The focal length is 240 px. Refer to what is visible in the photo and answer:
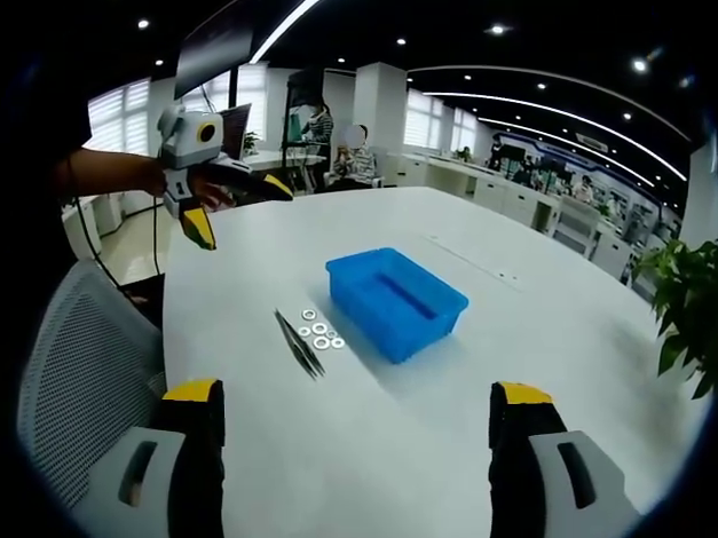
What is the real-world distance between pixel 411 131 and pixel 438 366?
5.57 metres

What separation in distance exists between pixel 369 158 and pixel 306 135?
0.64 metres

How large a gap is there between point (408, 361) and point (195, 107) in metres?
4.47

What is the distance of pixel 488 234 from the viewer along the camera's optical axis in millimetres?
680

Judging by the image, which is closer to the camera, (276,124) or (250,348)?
(250,348)

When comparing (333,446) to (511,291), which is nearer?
(333,446)

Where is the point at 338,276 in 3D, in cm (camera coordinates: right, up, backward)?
(-2.7, -1.0, -31.6)

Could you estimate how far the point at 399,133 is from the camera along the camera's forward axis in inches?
157.36

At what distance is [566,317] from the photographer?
0.34 m

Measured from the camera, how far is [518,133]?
446.1cm

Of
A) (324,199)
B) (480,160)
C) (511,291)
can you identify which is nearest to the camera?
(511,291)

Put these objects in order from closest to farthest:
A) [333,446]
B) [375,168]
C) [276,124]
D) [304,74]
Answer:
[333,446], [304,74], [375,168], [276,124]

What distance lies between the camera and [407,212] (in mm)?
770

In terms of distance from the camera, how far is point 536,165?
3.44 meters

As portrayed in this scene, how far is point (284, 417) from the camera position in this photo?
0.19 meters

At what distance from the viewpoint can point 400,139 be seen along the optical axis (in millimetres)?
4072

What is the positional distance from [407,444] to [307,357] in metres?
0.14

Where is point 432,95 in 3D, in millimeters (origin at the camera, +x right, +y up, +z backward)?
(1707, 4101, -4435)

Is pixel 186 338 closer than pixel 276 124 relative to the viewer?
Yes

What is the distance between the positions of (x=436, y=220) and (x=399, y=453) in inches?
26.89

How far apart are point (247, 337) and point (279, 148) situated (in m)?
4.25

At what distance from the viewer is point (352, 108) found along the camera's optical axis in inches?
158.69

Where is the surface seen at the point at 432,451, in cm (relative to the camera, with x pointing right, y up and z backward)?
(6.7, -16.6, -16.7)
